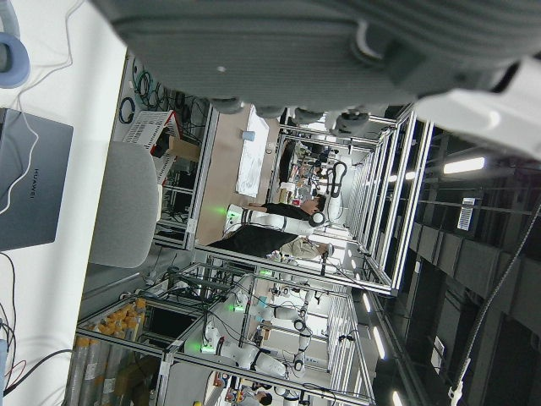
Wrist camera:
**Question:** Who's closer to the camera, pixel (11, 243) or pixel (121, 230)? Reply in plain English.
**Answer:** Going with pixel (11, 243).

**Question:** What's the z-distance of pixel (253, 28) from the camera, in metres? Reply in plain English.
**Answer:** Pixel (253, 28) sits about 0.088 meters away.

**Question:** What's the camera depth reading for pixel (472, 39), in metres? Reply in plain English.
**Answer:** Roughly 0.075 meters.

**Question:** Estimate depth: pixel (242, 375). Answer in metres. Reply in plain English.
**Answer:** Roughly 2.093 meters.

**Question:** How far does pixel (121, 230) sit from pixel (11, 243), in metres? Reply in plain English.
**Answer:** ~0.336 meters

**Question:** Compute the depth of pixel (486, 46) in camera coordinates. Answer in metres. Reply in plain English.
**Answer:** Looks like 0.076 meters.

**Question:** Along the viewing direction, how far away is pixel (494, 67), in metres? Reply in plain English.
**Answer:** It's 0.081 meters away.

